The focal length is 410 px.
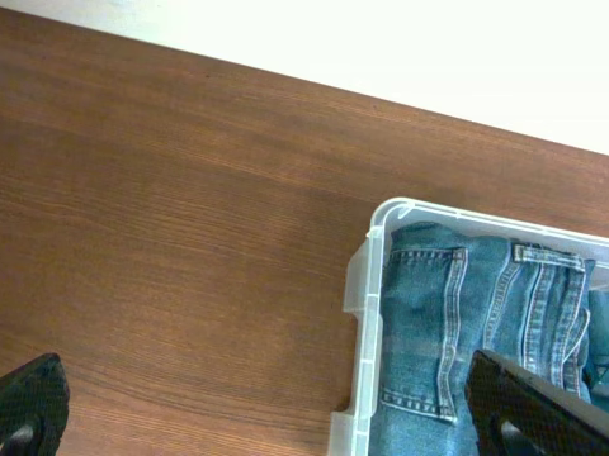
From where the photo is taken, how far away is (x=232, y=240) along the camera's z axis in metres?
0.464

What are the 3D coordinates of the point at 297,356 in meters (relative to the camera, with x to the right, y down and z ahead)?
(-0.008, 0.137, 0.440)

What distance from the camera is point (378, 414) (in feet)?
1.114

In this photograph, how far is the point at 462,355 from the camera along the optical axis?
1.172 feet

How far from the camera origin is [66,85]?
1.578ft

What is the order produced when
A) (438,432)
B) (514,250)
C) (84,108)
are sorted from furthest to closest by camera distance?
(84,108) → (514,250) → (438,432)

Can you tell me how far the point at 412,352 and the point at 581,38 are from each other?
0.356 metres

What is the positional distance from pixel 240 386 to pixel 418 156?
35.3 centimetres

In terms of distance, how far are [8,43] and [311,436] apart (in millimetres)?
587

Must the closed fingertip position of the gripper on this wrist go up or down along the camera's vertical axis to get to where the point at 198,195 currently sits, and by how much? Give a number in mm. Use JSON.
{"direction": "up", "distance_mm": 72}

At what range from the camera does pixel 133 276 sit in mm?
432

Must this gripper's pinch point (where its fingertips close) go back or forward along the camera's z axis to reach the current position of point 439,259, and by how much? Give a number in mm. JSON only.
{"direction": "forward", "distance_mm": 272}

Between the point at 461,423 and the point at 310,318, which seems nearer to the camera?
the point at 461,423

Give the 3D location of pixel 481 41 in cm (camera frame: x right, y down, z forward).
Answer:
(18.6, -19.8, 45.1)

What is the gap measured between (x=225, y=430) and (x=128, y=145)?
0.335 meters

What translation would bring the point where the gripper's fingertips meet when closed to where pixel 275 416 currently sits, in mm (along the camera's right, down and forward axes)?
(-21, 159, 324)

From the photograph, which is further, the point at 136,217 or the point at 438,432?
the point at 136,217

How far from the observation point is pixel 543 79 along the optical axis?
48.8 cm

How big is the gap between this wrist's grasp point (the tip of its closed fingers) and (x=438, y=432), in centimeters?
29.6

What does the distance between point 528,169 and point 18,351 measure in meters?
0.641

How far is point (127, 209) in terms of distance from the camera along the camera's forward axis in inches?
17.77

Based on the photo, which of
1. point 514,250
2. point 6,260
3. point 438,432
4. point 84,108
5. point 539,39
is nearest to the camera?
point 438,432

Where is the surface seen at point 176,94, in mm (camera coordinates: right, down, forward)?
(-160, -168, 505)

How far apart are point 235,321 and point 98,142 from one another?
26.5 cm

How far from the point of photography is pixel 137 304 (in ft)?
1.391

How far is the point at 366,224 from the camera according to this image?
501 millimetres

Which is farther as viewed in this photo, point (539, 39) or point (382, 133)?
point (382, 133)
